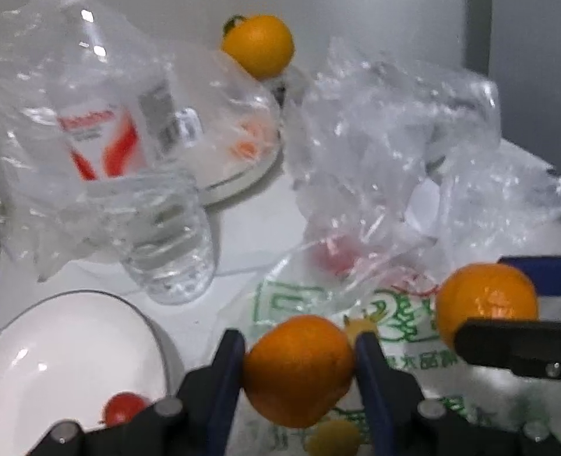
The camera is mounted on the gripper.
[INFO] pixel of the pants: pants not found
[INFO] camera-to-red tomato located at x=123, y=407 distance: 15.7cm
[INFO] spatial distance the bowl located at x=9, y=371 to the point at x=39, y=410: 4.3cm
